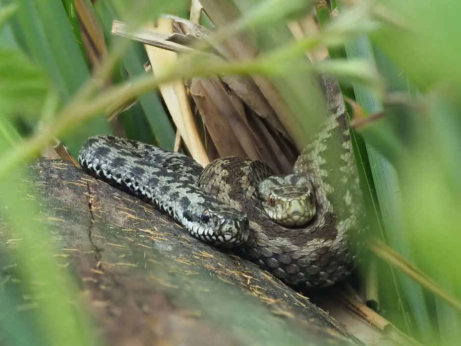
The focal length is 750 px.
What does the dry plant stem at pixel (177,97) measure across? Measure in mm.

about 10 mm

